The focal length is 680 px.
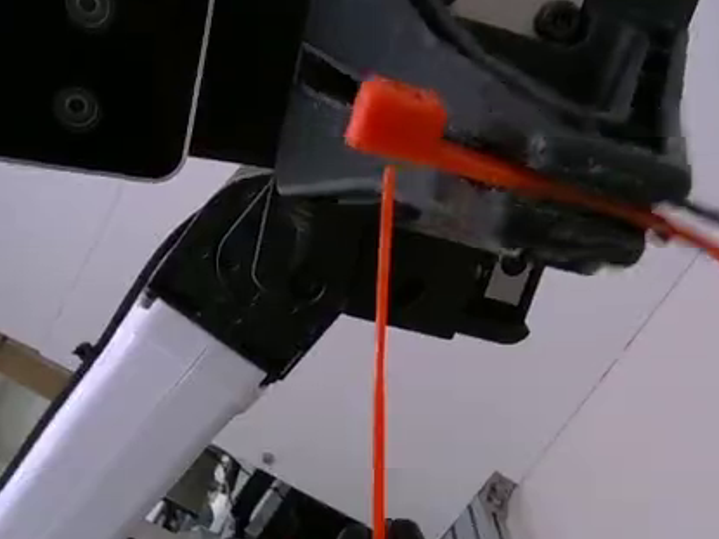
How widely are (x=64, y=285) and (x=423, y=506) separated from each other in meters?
0.52

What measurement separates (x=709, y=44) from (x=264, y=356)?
0.70m

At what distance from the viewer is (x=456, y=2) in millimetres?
122

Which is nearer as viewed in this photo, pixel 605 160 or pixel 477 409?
pixel 605 160

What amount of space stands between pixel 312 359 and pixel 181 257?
1.982 feet

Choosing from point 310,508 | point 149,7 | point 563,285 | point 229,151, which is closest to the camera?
point 149,7

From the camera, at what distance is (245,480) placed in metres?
1.81

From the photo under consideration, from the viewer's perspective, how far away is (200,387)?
0.25 meters

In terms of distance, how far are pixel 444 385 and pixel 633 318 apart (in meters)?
0.24

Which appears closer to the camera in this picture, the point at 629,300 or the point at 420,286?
the point at 420,286

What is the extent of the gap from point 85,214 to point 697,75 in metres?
0.69

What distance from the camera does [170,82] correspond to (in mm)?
138

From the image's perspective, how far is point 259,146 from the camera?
0.532ft

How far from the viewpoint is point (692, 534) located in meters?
0.57

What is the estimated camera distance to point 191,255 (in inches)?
8.89

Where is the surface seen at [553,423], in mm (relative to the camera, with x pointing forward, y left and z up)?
(842, -245, -195)

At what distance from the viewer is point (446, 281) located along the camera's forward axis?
0.17 meters

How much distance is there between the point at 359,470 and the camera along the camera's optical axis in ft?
2.82

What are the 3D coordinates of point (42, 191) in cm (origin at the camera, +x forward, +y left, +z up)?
(75.7, 34.8, 8.5)

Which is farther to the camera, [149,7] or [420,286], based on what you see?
[420,286]

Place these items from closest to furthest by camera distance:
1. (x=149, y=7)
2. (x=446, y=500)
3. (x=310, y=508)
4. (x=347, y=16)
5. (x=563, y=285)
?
(x=347, y=16)
(x=149, y=7)
(x=563, y=285)
(x=446, y=500)
(x=310, y=508)

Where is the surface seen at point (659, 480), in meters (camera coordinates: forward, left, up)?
(0.640, -0.292, -0.206)

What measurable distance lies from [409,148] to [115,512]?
25.1 centimetres
